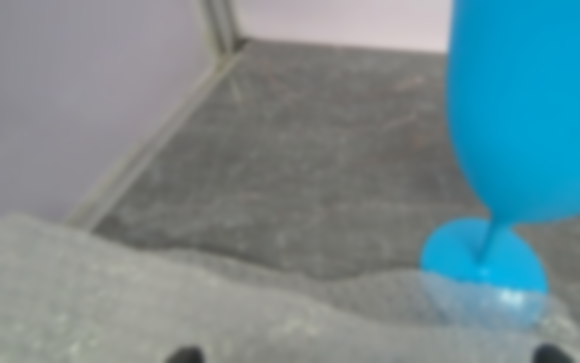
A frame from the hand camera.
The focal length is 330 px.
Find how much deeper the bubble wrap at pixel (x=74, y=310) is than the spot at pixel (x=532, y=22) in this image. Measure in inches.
5.5
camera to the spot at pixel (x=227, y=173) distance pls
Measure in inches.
11.5
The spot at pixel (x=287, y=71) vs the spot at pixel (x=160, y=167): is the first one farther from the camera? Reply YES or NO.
YES
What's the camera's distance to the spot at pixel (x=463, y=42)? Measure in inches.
3.6
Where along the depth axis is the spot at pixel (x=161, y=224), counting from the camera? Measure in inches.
10.5
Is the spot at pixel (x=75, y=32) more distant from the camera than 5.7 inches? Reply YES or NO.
YES
